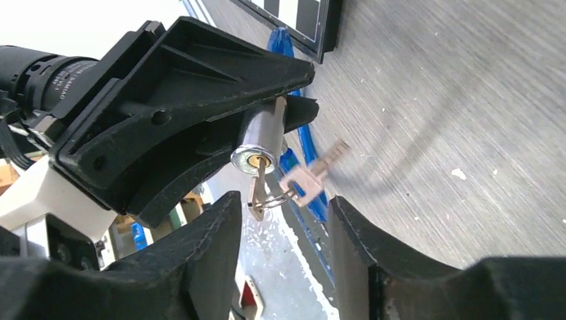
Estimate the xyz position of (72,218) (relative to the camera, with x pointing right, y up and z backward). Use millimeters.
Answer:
(-108, -30, -183)

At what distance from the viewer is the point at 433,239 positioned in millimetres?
282

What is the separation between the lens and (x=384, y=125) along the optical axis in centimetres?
30.1

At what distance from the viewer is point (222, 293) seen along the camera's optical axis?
102mm

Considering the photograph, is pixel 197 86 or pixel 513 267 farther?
pixel 197 86

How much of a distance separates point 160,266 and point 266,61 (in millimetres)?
140

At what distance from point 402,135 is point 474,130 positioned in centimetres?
6.5

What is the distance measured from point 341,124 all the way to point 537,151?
0.613 ft

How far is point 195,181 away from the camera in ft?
0.693

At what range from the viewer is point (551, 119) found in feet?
0.607

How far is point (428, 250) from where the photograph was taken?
29.0cm

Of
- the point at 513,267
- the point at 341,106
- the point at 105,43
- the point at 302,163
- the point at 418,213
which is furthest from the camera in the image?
the point at 105,43

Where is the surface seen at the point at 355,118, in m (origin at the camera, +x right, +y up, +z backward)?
(0.069, 0.040, -0.334)

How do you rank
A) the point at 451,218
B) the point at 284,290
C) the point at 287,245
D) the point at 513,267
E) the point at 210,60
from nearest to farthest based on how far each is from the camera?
the point at 513,267, the point at 210,60, the point at 451,218, the point at 287,245, the point at 284,290

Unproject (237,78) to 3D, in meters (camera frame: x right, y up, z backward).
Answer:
(-0.023, 0.042, -0.183)

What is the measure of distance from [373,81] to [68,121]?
8.95 inches

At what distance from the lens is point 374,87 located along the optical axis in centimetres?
30.1

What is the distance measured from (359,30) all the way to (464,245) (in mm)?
192

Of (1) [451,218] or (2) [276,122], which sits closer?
(2) [276,122]

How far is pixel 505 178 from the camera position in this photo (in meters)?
0.216

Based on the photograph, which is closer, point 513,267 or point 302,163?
point 513,267

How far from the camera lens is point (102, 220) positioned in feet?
0.661

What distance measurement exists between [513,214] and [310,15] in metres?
0.231
